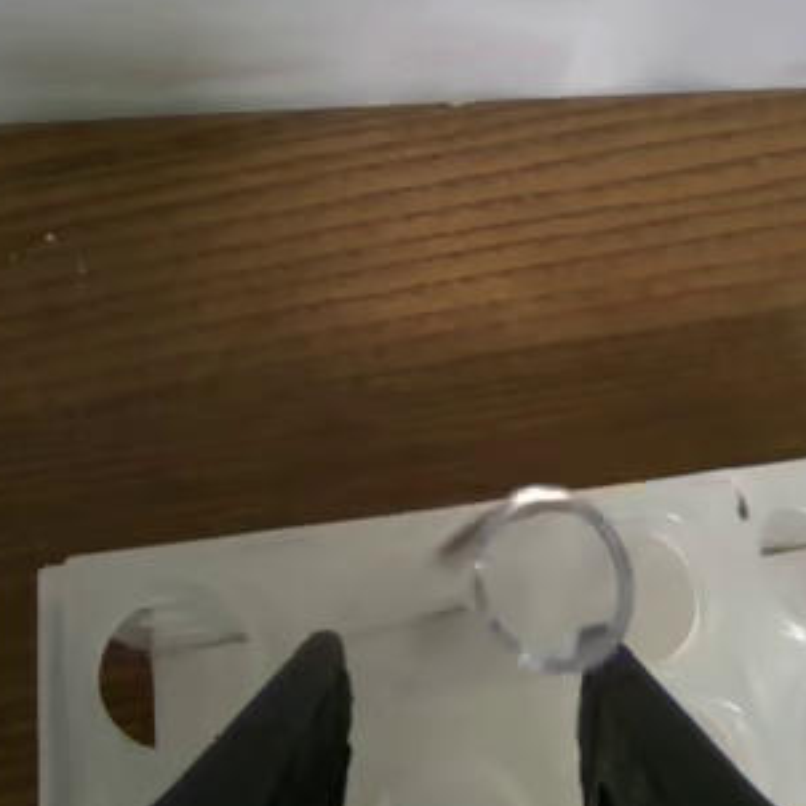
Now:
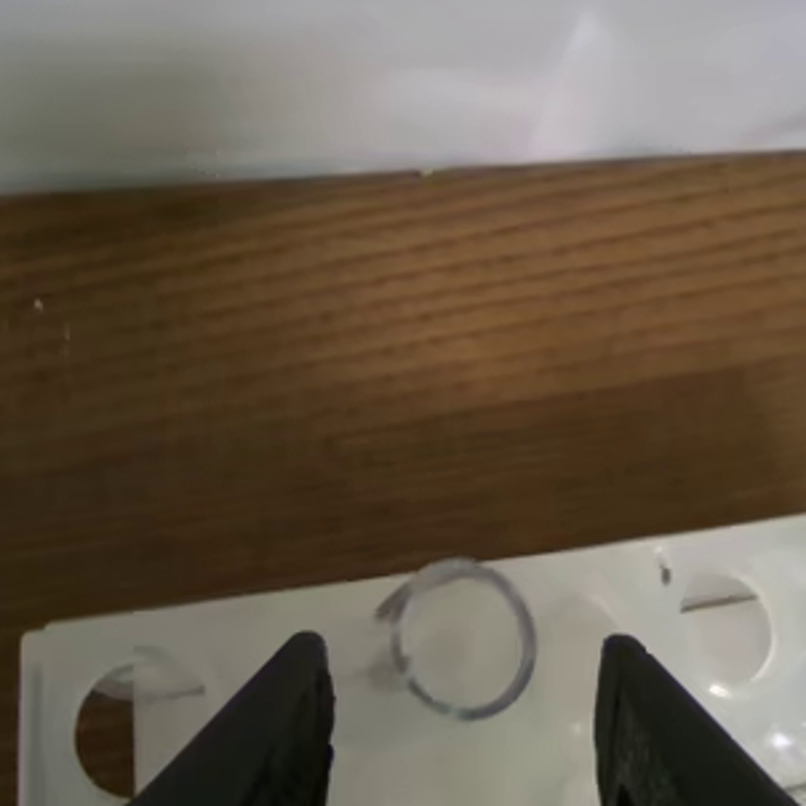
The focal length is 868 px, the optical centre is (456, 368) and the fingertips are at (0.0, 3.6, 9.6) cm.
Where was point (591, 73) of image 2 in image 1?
[633, 1]
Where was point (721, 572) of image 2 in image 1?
[800, 509]
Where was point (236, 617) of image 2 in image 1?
[279, 551]
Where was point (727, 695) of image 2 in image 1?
out of view
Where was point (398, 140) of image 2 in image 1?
[426, 70]
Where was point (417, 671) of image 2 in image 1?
[496, 609]
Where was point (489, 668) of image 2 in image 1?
[568, 610]
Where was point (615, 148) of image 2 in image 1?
[654, 81]
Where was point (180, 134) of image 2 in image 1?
[194, 60]
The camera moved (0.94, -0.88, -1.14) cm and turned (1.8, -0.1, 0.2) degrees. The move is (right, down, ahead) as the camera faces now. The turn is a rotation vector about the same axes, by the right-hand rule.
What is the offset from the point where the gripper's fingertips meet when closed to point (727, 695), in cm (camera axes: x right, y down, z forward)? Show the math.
Match in image 1: out of view, so can't triangulate
Estimated depth ≈ 12.3 cm
Right of the camera = (x − centre x) × depth / focal length = (727 − 456) × 12.3 / 868 = 3.8 cm
Down from the camera = (y − centre y) × depth / focal length = (695 − 368) × 12.3 / 868 = 4.6 cm
From the fingertips = (right, down, depth) − fingertips = (3.8, 4.6, 12.3) − (0.0, 3.6, 9.6) = (3.8, 1.0, 2.7) cm
Would closing now pinch that exact spot? no
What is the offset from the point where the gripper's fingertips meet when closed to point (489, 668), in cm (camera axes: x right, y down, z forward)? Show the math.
Match in image 1: (568, 610)
Lens distortion: small
Without the rotation = (568, 610) rotated by (-1.8, 0.1, -0.2) degrees = (571, 639)
Parallax in x = 571 − 489 = 82 px
Pixels from centre = 571 − 456 = 115 px
Depth = (focal length × move right − pixels from centre × move ahead) / parallax = (868 × 0.94 − 115 × (-1.14)) / 82 = (815.92 − (-131.1)) / 82 = 947.02 / 82 = 11.5 cm
Right of the camera = (x − centre x) × depth / focal length = (489 − 456) × 11.5 / 868 = 0.4 cm
Down from the camera = (y − centre y) × depth / focal length = (668 − 368) × 11.5 / 868 = 4.0 cm
From the fingertips = (right, down, depth) − fingertips = (0.4, 4.0, 11.5) − (0.0, 3.6, 9.6) = (0.4, 0.4, 1.9) cm
Would closing now pinch that exact spot? maybe
